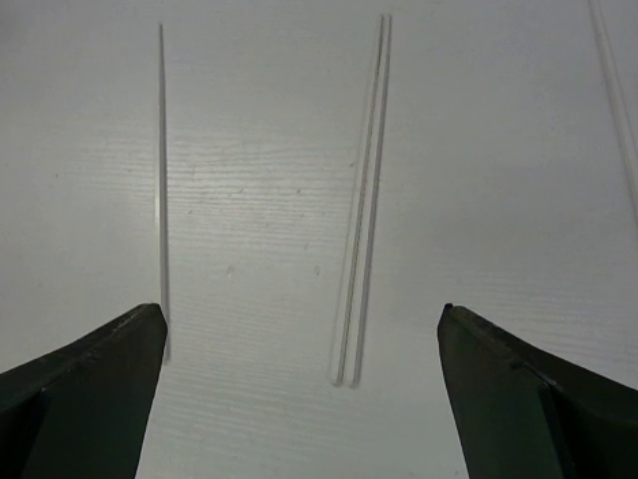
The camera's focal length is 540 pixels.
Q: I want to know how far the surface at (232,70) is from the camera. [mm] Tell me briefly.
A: 354mm.
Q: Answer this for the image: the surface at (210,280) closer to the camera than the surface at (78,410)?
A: No
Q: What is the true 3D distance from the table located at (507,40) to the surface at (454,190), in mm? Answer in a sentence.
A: It comes to 101mm.
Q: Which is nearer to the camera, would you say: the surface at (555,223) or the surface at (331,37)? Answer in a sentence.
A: The surface at (555,223) sits closer.
